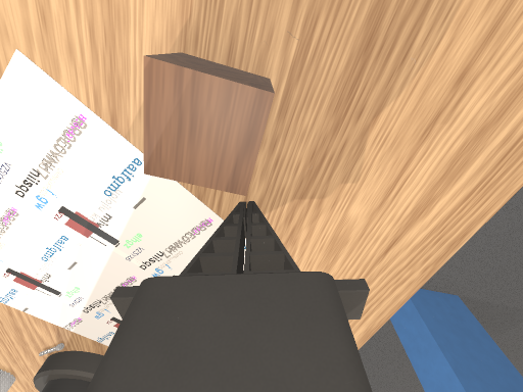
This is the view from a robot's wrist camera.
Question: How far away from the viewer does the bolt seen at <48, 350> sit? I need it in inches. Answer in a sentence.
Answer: The bolt seen at <48, 350> is at a depth of 9.5 in.

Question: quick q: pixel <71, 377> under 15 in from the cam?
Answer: Yep.

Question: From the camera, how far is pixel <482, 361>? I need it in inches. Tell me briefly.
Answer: The range from the camera to pixel <482, 361> is 46.7 in.

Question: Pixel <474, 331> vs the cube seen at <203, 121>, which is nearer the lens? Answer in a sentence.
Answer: Comparing pixel <474, 331> and the cube seen at <203, 121>, the smaller distance from the camera belongs to the cube seen at <203, 121>.

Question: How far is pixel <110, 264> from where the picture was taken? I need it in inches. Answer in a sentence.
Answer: From where the picture was taken, pixel <110, 264> is about 7.1 in away.

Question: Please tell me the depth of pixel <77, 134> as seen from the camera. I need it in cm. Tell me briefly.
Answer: The range from the camera to pixel <77, 134> is 12.5 cm.

